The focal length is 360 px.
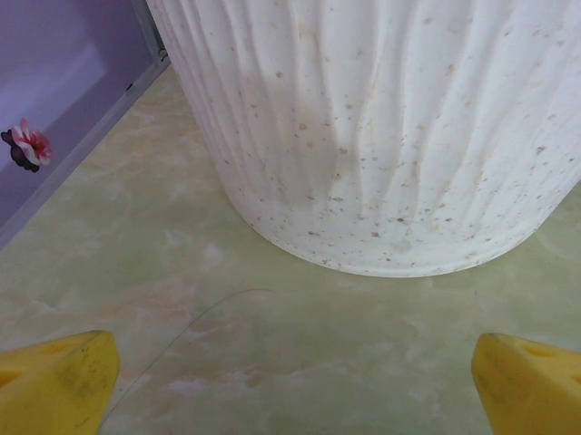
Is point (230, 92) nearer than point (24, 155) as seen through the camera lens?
Yes

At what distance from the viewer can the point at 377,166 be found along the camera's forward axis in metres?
0.129

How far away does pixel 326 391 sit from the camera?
0.148m

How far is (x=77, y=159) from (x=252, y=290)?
0.190 m

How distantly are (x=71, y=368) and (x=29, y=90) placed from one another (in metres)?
0.317

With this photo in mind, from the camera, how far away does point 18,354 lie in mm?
76

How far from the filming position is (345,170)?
0.438 feet

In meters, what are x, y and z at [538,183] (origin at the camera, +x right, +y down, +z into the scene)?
(0.096, -0.013, 0.137)

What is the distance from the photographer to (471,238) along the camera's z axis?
155 millimetres

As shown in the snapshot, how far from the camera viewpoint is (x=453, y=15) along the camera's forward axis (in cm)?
8.7

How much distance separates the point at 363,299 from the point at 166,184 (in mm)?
151

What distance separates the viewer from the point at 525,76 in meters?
0.100

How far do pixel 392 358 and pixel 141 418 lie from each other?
109mm

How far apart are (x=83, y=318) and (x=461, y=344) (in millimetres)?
183

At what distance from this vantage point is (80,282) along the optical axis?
0.196 metres

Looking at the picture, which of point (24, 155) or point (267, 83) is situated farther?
point (24, 155)

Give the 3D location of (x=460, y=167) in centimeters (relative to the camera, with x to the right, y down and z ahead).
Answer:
(6.0, -1.8, 12.6)

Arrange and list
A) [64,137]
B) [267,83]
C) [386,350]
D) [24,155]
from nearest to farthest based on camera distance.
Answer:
[267,83]
[386,350]
[24,155]
[64,137]

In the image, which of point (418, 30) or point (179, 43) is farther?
point (179, 43)

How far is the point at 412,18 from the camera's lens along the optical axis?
0.289 feet

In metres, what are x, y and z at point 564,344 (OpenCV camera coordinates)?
(0.118, 0.055, 0.152)

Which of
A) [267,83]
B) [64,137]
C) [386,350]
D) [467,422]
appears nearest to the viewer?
[267,83]

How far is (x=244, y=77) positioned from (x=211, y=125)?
0.145 feet
